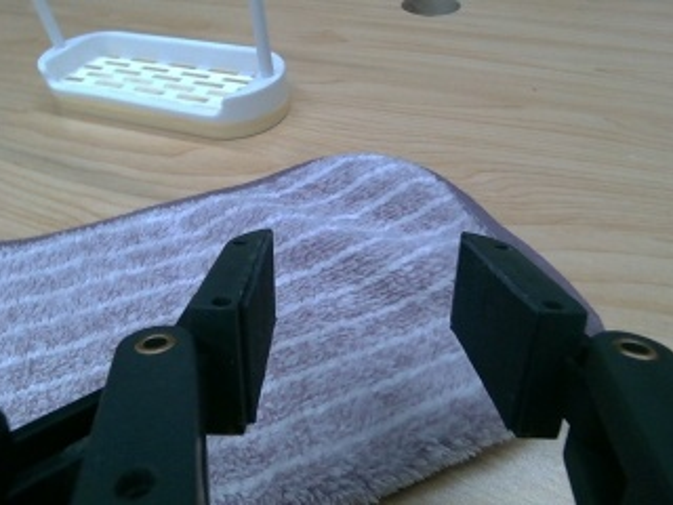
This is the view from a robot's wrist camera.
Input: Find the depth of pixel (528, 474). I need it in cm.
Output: Around 13.4 cm
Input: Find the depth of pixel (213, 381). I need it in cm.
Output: Around 7.6 cm
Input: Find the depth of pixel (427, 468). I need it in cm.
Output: Around 13.4 cm
